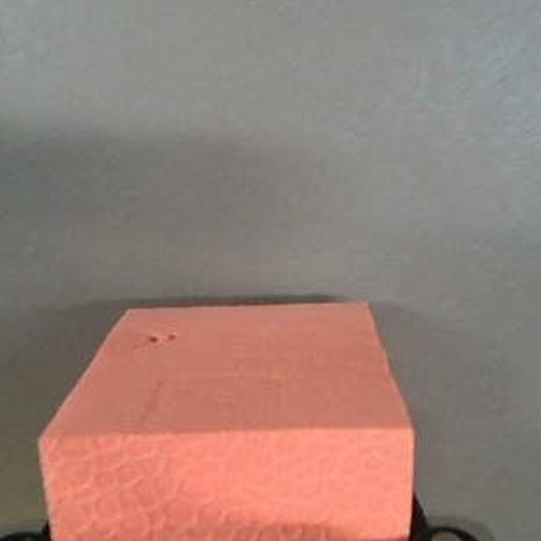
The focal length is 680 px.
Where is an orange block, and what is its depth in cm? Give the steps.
Position in the image: (227, 451)
Edges: (42, 473), (410, 473)
Apparent size = 410 - 42 = 368 px
True size ~ 5.8 cm
Depth = focal length * true size / apparent size = 680 * 5.8 / 368 = 10.7 cm
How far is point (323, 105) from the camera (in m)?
0.169
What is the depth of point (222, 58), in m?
0.167
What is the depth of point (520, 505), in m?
0.183
